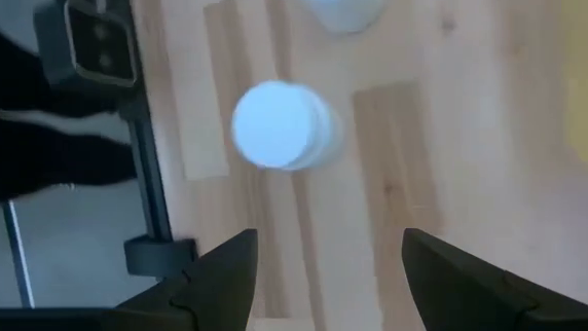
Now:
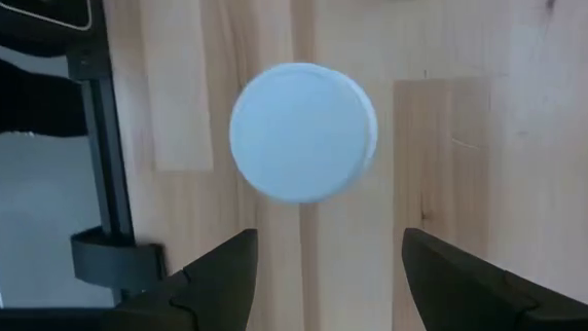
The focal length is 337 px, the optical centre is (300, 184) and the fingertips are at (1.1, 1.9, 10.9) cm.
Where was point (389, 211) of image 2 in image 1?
[360, 189]
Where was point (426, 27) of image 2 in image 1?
[368, 50]
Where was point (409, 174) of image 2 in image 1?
[371, 159]
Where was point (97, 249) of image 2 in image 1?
[144, 247]
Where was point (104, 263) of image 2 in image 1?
[149, 258]
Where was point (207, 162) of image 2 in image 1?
[224, 171]
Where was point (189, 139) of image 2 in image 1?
[209, 153]
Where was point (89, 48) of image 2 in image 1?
[132, 96]
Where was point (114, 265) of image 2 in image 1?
[157, 259]
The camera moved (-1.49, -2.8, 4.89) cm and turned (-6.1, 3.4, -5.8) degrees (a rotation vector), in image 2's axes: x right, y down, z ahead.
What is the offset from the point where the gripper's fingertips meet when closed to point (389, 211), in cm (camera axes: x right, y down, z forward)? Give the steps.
In image 1: (360, 189)
Lens distortion: small
With the camera's turn undone = (360, 189) rotated by (6.1, -3.4, 5.8) degrees = (341, 158)
Shift in y = 158 - 211 = -53 px
Pixels from centre = 158 - 184 = -26 px
Depth = (focal length * move down - pixels from centre * move ahead) / shift = (337 * (-2.8) - (-26) * 4.89) / (-53) = (-943.6 - (-127.14)) / (-53) = -816.46 / (-53) = 15.4 cm
Right of the camera = (x - centre x) * depth / focal length = (389 - 300) * 15.4 / 337 = 4.1 cm
Down from the camera = (y - centre y) * depth / focal length = (211 - 184) * 15.4 / 337 = 1.2 cm
Offset = (right, down, depth) - fingertips = (4.1, 1.2, 15.4) - (1.1, 1.9, 10.9) = (3.0, -0.7, 4.5) cm
Is that point where the fingertips would close? no
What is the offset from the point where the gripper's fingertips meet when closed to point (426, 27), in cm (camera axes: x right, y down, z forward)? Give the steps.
In image 1: (368, 50)
Lens distortion: small
With the camera's turn undone = (368, 50) rotated by (6.1, -3.4, 5.8) degrees = (366, 15)
Shift in x = 366 - 426 = -60 px
Pixels from centre = 366 - 300 = 66 px
Depth = (focal length * move right - pixels from centre * move ahead) / shift = (337 * (-1.49) - 66 * 4.89) / (-60) = (-502.13 - 322.74) / (-60) = -824.87 / (-60) = 13.7 cm
Right of the camera = (x - centre x) * depth / focal length = (426 - 300) * 13.7 / 337 = 5.1 cm
Down from the camera = (y - centre y) * depth / focal length = (27 - 184) * 13.7 / 337 = -6.4 cm
Offset = (right, down, depth) - fingertips = (5.1, -6.4, 13.7) - (1.1, 1.9, 10.9) = (4.0, -8.3, 2.8) cm
Is that point where the fingertips would close? no
